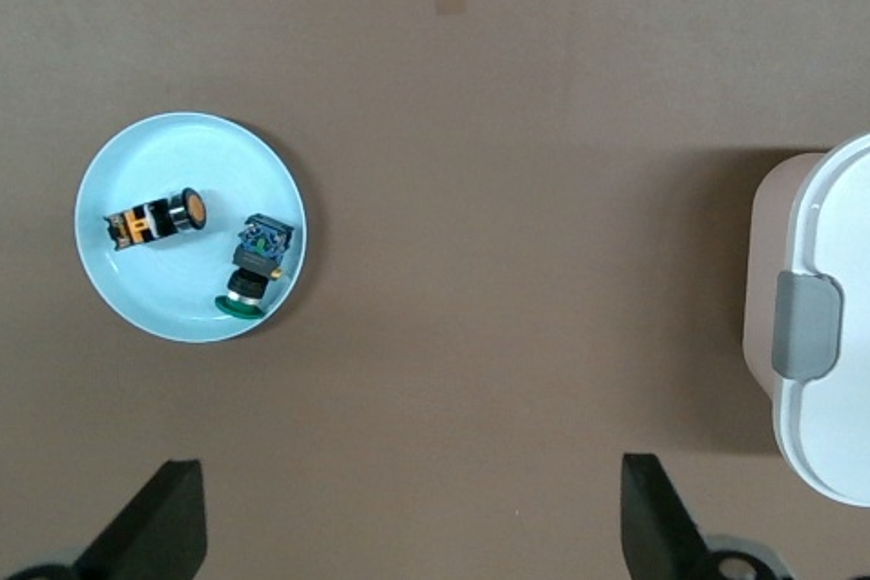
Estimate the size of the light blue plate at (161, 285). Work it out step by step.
Physical size ≈ 18.4 cm
Opposite edges: (75, 227), (305, 227)
Apparent size = 305 - 75 = 230 px
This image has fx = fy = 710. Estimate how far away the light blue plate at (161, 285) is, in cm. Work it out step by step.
Depth = focal length * physical size / apparent size = 710 * 18.4 / 230 = 56.8 cm
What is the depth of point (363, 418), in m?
0.593
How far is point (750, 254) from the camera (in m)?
0.561
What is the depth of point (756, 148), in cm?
56.0
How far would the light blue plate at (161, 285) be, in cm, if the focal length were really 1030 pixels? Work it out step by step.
Depth = focal length * physical size / apparent size = 1030 * 18.4 / 230 = 82.4 cm
